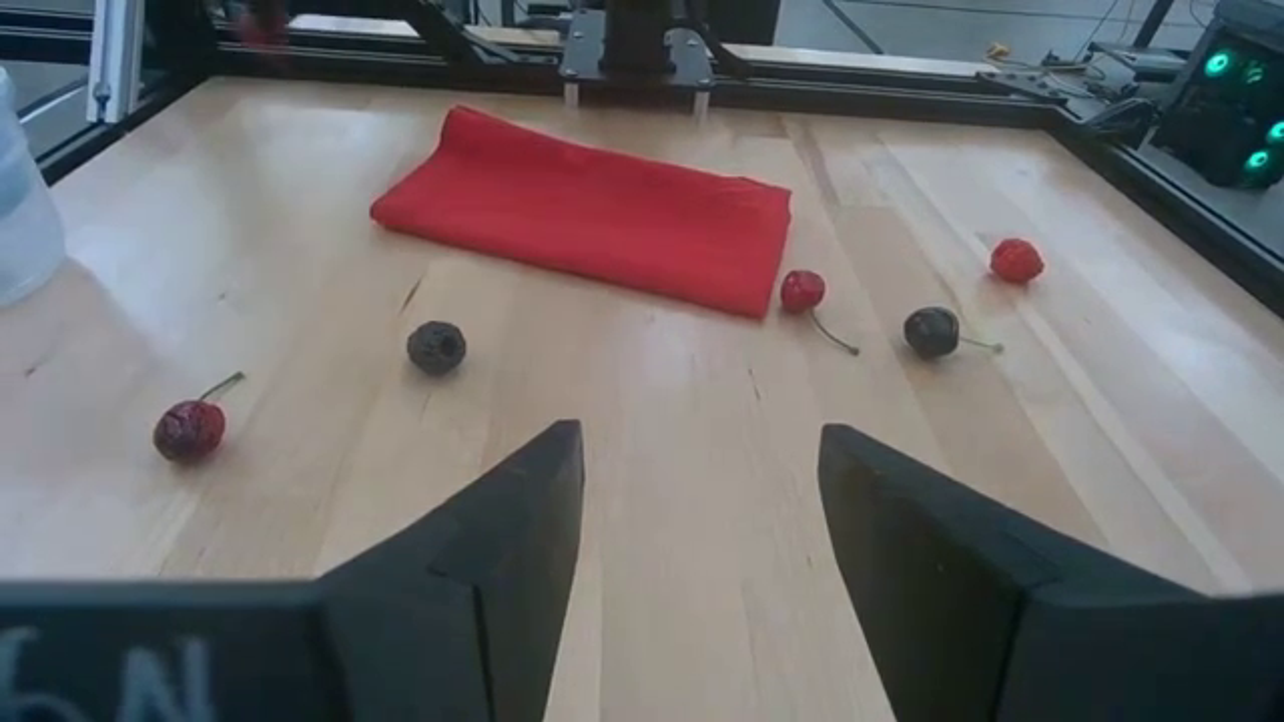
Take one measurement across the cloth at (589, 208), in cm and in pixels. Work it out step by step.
Real size ≈ 22.6 cm
Edge pixels: (419, 166), (781, 257)
Apparent size = √((781 − 419)² + (257 − 166)²) = 373 px
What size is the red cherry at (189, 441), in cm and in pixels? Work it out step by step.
Real size ≈ 2.3 cm
Edge pixels: (189, 402), (189, 464)
Apparent size = 464 − 402 = 62 px
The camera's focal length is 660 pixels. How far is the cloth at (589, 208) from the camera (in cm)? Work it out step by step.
Depth = focal length × real size / apparent size = 660 × 22.6 / 373 = 40.0 cm
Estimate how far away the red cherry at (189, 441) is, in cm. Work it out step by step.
Depth = focal length × real size / apparent size = 660 × 2.3 / 62 = 24.5 cm
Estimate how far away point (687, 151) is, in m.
0.490
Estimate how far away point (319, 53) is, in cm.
54.5
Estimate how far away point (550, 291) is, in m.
0.342
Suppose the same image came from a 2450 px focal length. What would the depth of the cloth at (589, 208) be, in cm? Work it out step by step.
Depth = focal length × real size / apparent size = 2450 × 22.6 / 373 = 148.4 cm
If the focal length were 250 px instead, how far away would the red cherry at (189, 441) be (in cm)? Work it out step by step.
Depth = focal length × real size / apparent size = 250 × 2.3 / 62 = 9.3 cm
